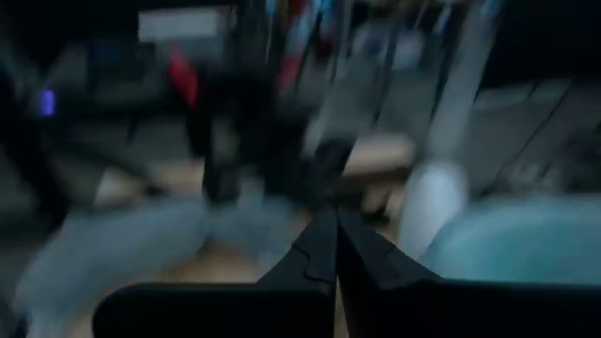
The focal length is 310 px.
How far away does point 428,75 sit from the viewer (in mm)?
2660

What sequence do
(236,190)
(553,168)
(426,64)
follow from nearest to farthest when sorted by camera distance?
(236,190), (553,168), (426,64)

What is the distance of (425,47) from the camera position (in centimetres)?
270.4

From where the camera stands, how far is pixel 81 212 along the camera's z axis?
19.97 inches

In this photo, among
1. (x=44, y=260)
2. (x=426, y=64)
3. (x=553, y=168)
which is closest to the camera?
(x=44, y=260)

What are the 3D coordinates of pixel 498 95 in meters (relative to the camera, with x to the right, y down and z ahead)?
(1.875, -0.722, 2.905)

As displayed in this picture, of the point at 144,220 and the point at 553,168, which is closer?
the point at 144,220

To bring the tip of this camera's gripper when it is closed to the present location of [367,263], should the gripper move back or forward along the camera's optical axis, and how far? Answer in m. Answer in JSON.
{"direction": "back", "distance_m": 0.042}

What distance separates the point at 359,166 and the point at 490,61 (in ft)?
8.904

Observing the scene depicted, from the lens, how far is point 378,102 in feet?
8.731

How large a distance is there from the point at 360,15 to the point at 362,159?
264.8 centimetres

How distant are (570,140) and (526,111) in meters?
0.543

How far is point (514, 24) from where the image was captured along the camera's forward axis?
8.238ft

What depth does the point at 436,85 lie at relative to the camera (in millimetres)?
2832

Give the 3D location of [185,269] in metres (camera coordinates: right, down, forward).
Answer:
(-0.190, 0.161, 0.493)

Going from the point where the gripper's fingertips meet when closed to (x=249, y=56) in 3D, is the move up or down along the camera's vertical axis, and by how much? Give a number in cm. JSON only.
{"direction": "up", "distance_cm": 13.9}

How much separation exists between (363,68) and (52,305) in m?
3.309

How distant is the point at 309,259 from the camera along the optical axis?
69 millimetres

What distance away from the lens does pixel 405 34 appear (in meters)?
2.635

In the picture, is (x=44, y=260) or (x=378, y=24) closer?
(x=44, y=260)

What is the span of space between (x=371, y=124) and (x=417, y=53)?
83.6 cm

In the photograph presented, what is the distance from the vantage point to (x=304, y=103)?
32.3 cm

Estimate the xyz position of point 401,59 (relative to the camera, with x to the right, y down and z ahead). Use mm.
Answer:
(884, -992, 2722)

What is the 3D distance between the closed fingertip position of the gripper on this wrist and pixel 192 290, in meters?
0.077

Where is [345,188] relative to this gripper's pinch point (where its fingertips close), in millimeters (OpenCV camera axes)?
(78, 18, 529)

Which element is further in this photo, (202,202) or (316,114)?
(202,202)

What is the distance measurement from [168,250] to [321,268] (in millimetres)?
475
